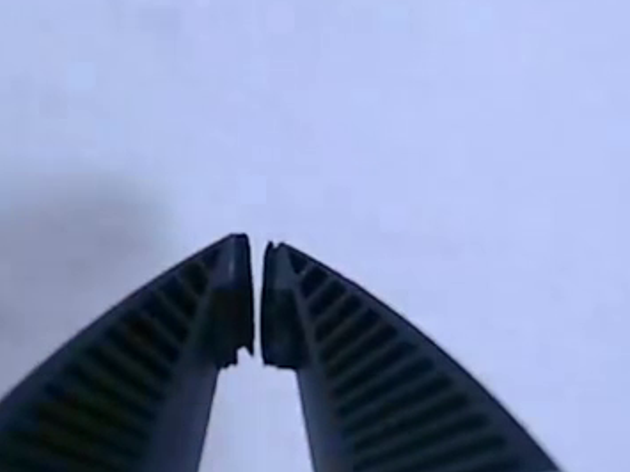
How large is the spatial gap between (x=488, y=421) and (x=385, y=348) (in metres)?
0.02

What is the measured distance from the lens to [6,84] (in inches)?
5.91

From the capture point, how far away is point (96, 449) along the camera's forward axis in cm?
9.0

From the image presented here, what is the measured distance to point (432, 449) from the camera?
92 millimetres

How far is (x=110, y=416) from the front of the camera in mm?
94

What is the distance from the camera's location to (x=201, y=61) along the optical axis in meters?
0.16

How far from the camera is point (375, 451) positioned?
0.301 feet

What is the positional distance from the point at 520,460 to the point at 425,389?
0.047ft

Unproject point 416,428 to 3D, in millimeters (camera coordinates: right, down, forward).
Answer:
(12, 22, 94)

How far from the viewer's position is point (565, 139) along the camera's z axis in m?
0.18

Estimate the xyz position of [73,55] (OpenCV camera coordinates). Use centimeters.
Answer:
(-4.6, -3.5, 15.2)

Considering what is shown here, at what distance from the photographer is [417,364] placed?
103mm

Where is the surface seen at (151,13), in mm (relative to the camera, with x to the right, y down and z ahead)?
(-32, -44, 154)

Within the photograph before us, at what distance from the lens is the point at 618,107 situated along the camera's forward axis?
0.18 metres
